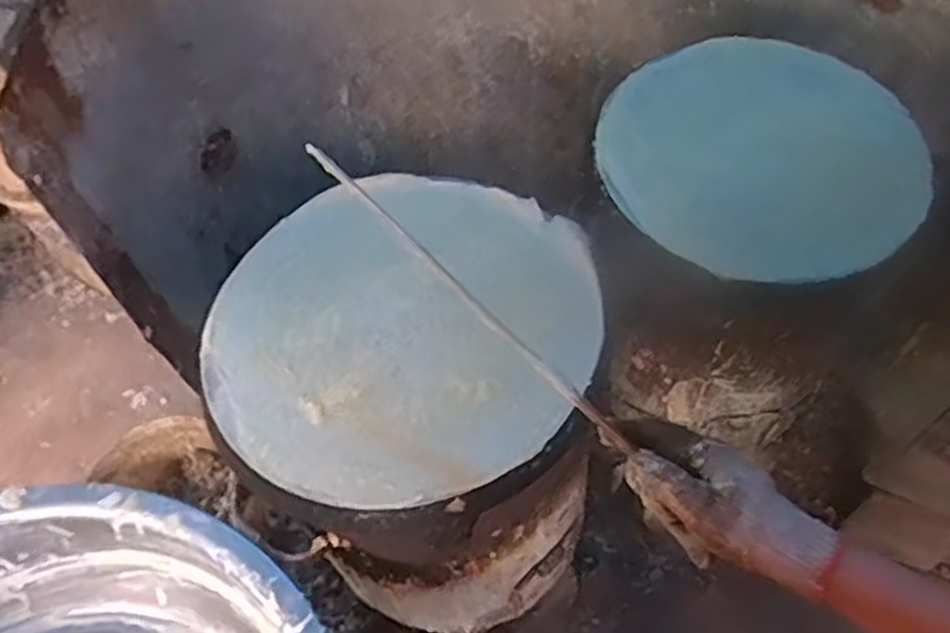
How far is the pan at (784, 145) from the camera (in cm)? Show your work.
Endpoints: (596, 159), (932, 159)
Physical size ≈ 37.6 cm
Apparent size = 932 - 596 = 336 px
Focal length ≈ 760 px
Distance from the camera = focal length · physical size / apparent size = 760 · 37.6 / 336 = 85.0 cm
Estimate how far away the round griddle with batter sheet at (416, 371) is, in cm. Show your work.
Endpoints: (201, 340), (604, 340)
Physical size ≈ 38.6 cm
Apparent size = 604 - 201 = 403 px
Distance from the camera = focal length · physical size / apparent size = 760 · 38.6 / 403 = 72.8 cm
